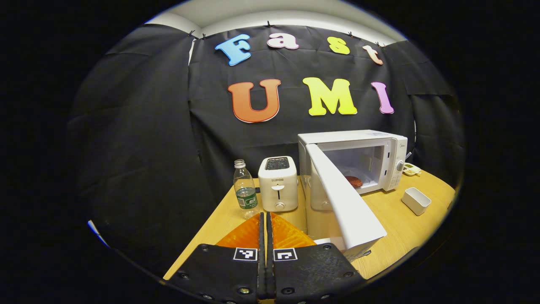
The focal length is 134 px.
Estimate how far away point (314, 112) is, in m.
0.775
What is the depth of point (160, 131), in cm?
54.3
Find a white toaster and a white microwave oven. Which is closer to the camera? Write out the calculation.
White toaster: at (277, 183), depth ~ 40.1 cm
White microwave oven: at (352, 162), depth ~ 59.0 cm
Comparison: 40.1 < 59.0
Answer: white toaster
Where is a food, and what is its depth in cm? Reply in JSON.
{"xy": [353, 181], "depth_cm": 43.0}
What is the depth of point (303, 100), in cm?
76.5
